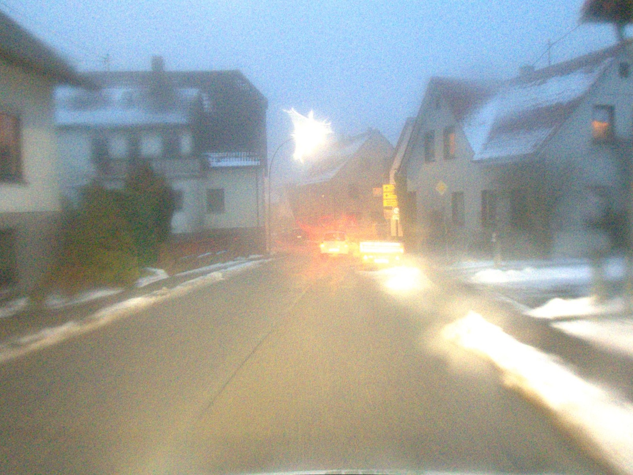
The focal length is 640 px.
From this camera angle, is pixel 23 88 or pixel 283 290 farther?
pixel 283 290

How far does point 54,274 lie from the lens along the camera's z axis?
14921mm

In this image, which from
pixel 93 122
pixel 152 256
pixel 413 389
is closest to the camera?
pixel 413 389

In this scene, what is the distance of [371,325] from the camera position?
1032 cm

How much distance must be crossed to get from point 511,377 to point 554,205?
1823 cm

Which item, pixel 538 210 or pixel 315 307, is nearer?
pixel 315 307

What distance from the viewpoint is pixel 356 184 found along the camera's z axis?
47845mm

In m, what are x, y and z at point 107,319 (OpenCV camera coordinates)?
(-3.41, 1.28, 10.58)

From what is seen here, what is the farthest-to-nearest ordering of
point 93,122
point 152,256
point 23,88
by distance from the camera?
point 93,122, point 152,256, point 23,88

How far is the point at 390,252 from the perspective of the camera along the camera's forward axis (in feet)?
80.5

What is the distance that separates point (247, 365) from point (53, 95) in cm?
1069

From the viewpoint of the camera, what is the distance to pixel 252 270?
2455 centimetres

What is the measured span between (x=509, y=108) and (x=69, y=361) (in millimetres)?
25046

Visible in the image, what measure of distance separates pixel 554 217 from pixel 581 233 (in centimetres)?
142

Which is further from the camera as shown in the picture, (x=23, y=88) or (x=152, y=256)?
(x=152, y=256)

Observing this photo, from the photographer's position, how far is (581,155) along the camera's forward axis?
947 inches

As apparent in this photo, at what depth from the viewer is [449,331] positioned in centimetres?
928

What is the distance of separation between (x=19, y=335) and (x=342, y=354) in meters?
4.56

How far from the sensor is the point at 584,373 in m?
6.52

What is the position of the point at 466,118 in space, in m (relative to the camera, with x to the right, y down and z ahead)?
(6.91, -5.22, 29.08)

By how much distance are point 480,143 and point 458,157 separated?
170 cm

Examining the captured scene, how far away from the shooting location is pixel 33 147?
46.8 ft

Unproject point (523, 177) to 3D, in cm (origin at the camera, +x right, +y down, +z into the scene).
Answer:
(773, -215, 2357)
